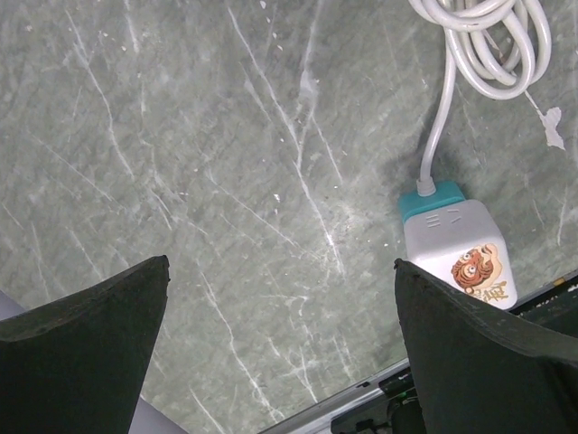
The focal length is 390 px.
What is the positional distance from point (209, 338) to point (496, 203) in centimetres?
30.5

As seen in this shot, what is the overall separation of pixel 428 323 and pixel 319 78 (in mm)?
221

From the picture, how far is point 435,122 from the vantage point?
273mm

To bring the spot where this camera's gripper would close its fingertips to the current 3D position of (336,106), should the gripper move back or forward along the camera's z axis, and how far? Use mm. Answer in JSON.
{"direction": "forward", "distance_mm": 143}

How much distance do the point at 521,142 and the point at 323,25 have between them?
168 millimetres

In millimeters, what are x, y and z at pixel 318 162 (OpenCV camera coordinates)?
(23, -44, 313)

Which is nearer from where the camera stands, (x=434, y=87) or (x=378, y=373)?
(x=434, y=87)

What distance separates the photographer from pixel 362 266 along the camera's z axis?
1.147ft

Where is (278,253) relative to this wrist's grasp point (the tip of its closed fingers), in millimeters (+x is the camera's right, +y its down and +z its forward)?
(-6, 15, 207)

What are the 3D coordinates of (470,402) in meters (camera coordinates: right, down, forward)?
(0.040, 0.040, 0.083)

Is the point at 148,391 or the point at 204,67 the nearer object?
the point at 204,67

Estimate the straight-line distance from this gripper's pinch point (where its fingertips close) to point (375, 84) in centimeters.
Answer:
18.7

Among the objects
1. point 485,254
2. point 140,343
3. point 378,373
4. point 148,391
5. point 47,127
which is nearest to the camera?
point 140,343

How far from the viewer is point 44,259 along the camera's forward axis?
0.397m

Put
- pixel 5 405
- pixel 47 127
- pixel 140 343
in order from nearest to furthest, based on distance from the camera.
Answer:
pixel 5 405, pixel 140 343, pixel 47 127

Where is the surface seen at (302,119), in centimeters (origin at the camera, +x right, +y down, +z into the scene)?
(1.1, -7.5, 30.1)

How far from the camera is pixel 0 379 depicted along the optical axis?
66mm

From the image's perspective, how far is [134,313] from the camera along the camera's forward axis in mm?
119

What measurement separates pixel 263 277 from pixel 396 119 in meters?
0.184

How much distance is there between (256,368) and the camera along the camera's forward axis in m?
0.424

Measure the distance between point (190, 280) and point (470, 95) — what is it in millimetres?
293

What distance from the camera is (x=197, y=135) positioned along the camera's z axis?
318 mm

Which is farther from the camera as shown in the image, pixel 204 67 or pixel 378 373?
pixel 378 373

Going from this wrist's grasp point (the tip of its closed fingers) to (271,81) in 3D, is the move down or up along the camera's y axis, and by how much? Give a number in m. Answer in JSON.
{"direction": "up", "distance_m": 0.119}

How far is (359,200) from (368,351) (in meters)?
0.167

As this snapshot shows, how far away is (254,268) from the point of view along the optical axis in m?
0.367

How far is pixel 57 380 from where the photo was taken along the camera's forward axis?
8.1 centimetres
